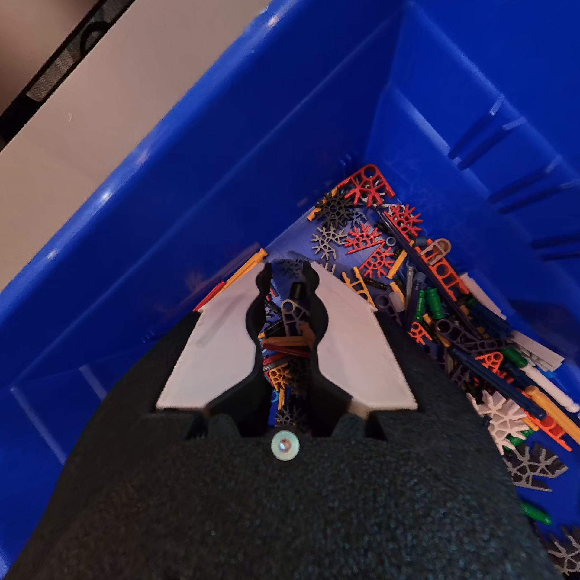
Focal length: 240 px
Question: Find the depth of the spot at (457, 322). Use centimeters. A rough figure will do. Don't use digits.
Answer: Fourteen centimetres

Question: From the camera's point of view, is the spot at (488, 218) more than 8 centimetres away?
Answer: Yes

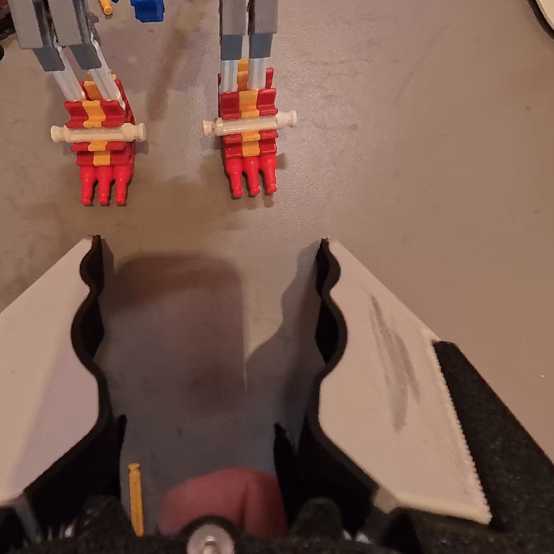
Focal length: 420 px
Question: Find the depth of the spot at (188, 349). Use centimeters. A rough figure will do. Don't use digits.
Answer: Fourteen centimetres

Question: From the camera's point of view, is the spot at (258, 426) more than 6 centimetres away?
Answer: Yes

